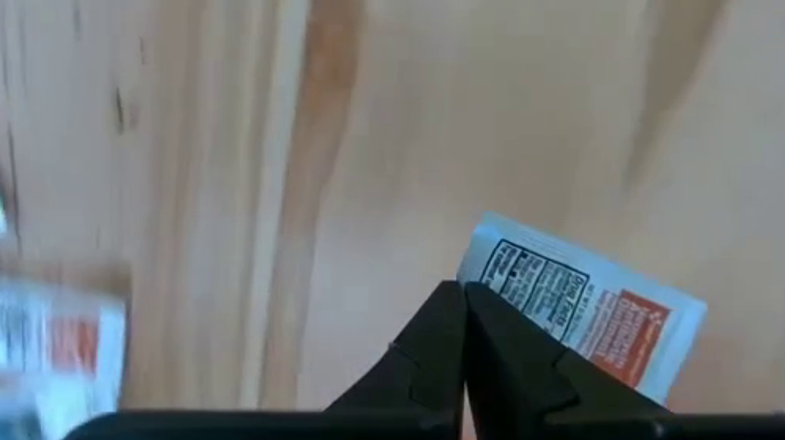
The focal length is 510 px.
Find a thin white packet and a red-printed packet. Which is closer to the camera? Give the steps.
Thin white packet: pixel (626, 319), depth ≈ 10.3 cm
Red-printed packet: pixel (7, 326), depth ≈ 16.5 cm
Comparison: 10.3 < 16.5
Closer: thin white packet
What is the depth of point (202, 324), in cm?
16.8
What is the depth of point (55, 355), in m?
0.169
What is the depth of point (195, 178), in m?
0.155
